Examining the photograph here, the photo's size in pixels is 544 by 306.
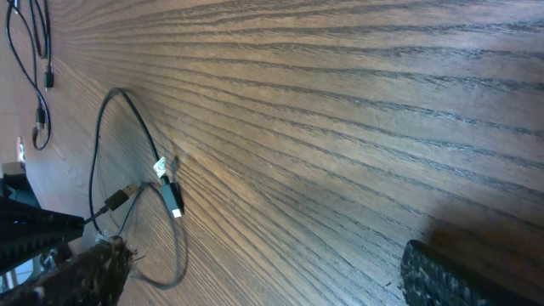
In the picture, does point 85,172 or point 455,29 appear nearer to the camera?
point 455,29

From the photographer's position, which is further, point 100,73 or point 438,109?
point 100,73

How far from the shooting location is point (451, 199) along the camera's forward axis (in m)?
0.095

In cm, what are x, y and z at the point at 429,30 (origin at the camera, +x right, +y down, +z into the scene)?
(5.5, -4.1, 9.3)

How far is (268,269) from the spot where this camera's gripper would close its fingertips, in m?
0.075

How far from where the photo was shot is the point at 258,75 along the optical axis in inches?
5.80

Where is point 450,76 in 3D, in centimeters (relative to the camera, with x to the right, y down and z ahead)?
(6.0, -2.5, 9.1)

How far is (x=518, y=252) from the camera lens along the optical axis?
0.278 ft

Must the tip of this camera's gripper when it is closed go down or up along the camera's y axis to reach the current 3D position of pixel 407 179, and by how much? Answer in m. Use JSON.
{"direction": "up", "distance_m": 0.024}

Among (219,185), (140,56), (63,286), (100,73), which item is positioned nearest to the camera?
(63,286)

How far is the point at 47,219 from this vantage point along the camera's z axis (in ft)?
0.727

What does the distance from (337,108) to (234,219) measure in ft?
0.327

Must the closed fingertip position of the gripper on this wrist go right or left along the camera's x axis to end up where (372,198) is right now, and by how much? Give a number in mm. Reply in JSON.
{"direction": "right", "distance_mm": 43}

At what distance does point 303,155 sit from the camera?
0.135 m

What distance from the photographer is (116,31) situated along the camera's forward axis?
262mm

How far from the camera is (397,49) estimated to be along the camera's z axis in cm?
10.1

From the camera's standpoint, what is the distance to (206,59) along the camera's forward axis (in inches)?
6.89

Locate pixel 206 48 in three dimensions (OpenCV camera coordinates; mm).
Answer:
(-39, -65, 174)

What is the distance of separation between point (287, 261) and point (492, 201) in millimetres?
99

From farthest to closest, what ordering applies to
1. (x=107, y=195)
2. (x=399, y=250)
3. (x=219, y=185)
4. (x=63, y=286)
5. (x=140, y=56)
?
(x=107, y=195), (x=140, y=56), (x=219, y=185), (x=399, y=250), (x=63, y=286)

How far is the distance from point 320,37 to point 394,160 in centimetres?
6.1

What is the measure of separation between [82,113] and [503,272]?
435mm

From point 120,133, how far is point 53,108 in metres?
0.294

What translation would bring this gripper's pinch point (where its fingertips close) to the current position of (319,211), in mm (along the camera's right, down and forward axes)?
(24, -6, 38)

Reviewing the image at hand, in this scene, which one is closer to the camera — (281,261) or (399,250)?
(399,250)

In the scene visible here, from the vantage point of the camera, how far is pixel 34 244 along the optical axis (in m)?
0.221

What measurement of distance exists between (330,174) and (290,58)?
0.059 m
